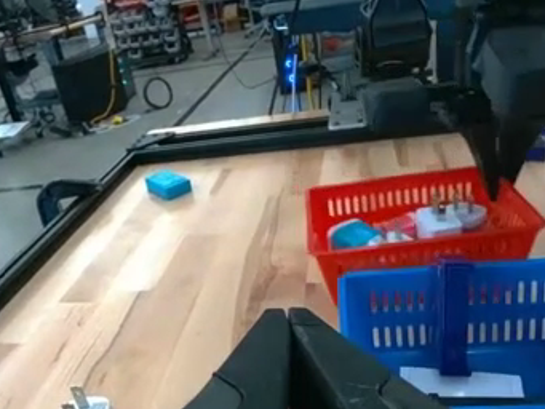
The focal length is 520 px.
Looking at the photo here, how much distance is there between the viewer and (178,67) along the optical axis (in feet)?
16.84

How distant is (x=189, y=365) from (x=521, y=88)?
268 mm

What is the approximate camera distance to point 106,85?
3906 mm

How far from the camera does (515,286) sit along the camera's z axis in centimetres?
30.8

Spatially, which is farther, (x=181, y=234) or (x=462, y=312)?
(x=181, y=234)

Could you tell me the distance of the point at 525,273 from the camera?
0.30 m

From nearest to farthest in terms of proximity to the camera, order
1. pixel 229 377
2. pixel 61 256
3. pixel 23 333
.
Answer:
pixel 229 377, pixel 23 333, pixel 61 256

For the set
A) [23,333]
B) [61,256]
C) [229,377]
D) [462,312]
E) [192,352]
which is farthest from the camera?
[61,256]

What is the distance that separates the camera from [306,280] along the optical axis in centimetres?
42.2

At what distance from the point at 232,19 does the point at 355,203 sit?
5.32 meters

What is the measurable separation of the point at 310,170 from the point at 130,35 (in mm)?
4699

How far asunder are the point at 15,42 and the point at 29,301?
3.88 m

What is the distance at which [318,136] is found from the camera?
699 mm

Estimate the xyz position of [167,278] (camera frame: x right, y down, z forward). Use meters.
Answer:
(-0.094, 0.066, 0.454)

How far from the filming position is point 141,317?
15.94 inches

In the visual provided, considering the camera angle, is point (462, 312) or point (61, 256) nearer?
point (462, 312)

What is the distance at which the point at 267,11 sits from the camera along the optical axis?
43.37 inches

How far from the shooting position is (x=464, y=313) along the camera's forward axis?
0.28 metres

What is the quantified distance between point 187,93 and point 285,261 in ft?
13.13

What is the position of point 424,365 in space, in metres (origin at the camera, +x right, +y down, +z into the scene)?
(0.091, 0.097, 0.312)

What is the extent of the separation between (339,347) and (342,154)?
1.941ft

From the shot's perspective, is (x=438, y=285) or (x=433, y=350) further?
(x=433, y=350)

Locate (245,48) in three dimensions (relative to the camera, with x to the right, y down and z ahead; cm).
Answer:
(-29.2, -159.6, 543.4)
